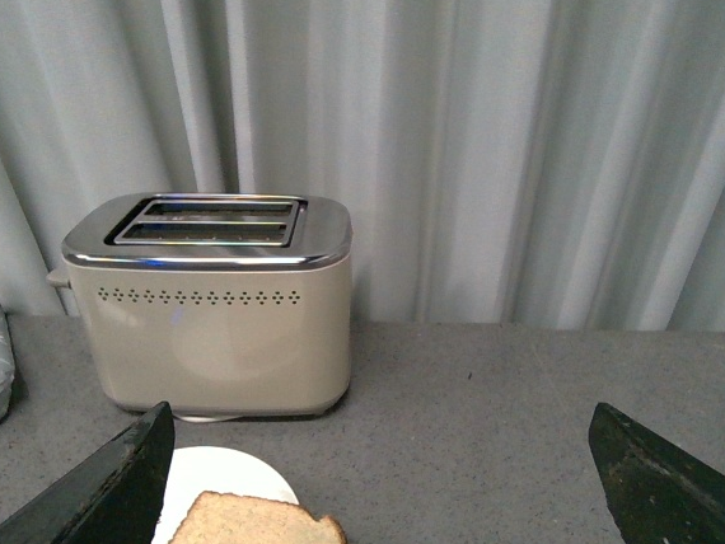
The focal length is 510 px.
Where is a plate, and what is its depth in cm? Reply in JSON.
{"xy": [200, 468], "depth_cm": 43.8}
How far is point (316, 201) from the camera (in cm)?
51.2
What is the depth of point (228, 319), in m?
0.429
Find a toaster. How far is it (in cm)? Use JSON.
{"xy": [215, 296], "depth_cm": 42.0}
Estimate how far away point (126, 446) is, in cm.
8.2
